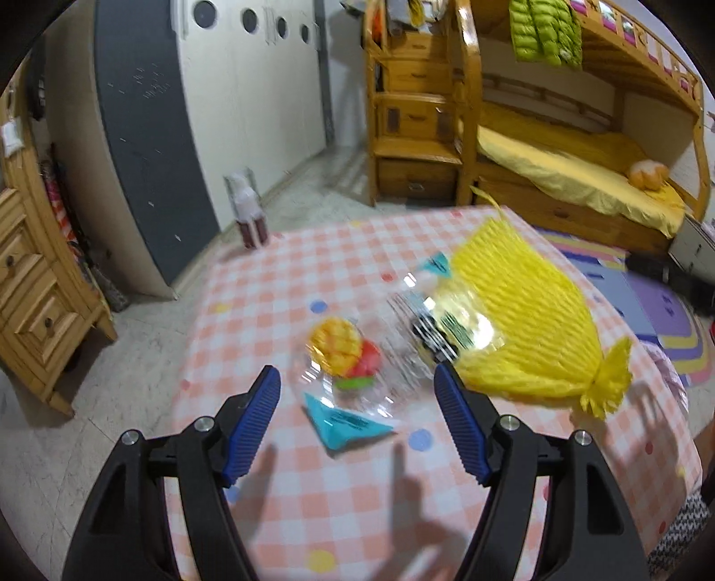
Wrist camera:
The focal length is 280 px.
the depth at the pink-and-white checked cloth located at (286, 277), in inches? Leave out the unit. 10.5
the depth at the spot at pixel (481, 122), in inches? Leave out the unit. 59.3
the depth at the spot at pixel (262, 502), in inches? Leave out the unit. 4.8
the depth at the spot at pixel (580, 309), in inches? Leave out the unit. 6.2
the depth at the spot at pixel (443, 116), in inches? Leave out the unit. 46.4
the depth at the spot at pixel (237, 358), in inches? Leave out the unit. 7.9
